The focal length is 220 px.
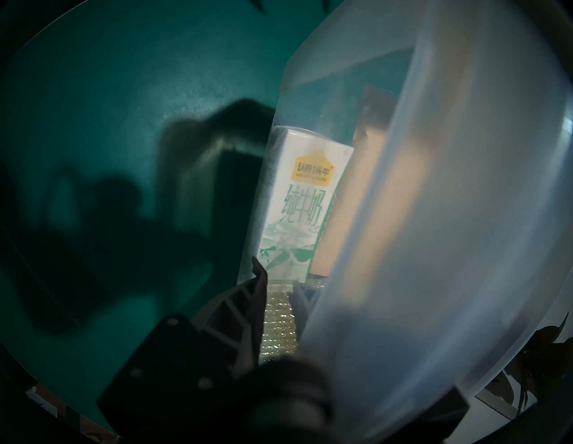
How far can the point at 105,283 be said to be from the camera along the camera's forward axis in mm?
202

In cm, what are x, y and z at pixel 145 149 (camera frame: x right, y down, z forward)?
(-13.0, -6.8, 19.2)

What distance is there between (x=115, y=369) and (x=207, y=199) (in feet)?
0.817

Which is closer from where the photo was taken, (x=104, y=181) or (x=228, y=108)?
(x=104, y=181)

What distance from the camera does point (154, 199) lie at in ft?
0.680

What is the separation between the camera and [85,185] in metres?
0.174

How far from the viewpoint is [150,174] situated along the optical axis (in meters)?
0.200

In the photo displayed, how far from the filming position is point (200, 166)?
22.1 cm

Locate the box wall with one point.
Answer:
[434, 186]

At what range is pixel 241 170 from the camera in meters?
0.242

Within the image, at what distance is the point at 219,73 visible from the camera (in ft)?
0.671

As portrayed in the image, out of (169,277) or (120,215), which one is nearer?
(120,215)

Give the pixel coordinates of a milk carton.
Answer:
[297, 201]

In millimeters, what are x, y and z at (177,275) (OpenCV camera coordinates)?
(-119, 62, 238)

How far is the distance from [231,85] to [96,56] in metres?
0.134

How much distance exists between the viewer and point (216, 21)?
18.7cm

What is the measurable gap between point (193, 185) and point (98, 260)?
123mm

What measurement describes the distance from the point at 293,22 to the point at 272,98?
0.328ft

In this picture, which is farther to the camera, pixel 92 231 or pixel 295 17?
pixel 295 17
